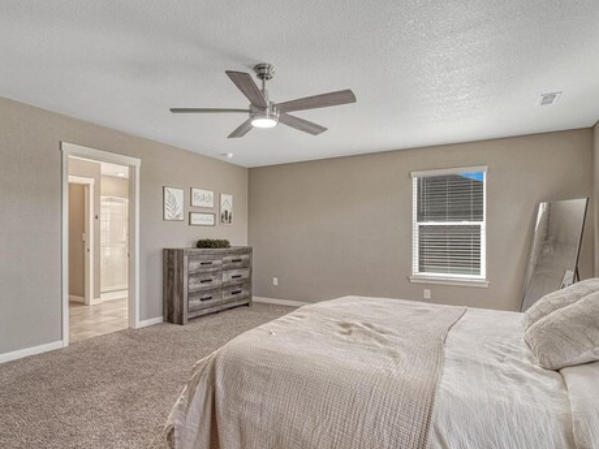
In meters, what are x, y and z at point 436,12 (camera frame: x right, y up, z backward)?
(0.75, 1.18, -2.15)

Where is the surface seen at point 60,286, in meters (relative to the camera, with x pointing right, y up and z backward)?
(-2.53, -0.66, -3.59)

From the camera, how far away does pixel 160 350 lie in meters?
3.53

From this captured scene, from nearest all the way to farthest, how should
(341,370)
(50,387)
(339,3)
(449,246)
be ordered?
(341,370), (339,3), (50,387), (449,246)

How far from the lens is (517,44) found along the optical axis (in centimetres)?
252

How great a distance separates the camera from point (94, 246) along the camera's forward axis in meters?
5.92

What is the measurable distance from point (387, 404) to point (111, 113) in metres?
3.72

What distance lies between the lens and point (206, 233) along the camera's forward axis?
5.66 meters

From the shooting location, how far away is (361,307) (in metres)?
2.69

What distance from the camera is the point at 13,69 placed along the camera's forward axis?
2.63 meters

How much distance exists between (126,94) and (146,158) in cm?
157

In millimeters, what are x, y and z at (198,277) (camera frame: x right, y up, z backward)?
(-1411, -744, -4879)

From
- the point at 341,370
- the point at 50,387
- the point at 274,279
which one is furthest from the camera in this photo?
the point at 274,279

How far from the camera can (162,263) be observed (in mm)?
4806

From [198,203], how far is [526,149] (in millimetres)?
4408

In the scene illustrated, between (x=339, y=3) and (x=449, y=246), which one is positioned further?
(x=449, y=246)

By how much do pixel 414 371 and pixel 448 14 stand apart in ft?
6.34

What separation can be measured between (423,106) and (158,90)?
8.04ft

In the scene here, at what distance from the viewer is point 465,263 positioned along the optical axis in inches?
200

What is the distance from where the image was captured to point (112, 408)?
7.61ft

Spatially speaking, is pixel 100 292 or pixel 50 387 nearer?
pixel 50 387

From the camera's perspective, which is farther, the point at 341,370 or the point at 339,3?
the point at 339,3

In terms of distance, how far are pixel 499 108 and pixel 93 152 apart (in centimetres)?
425
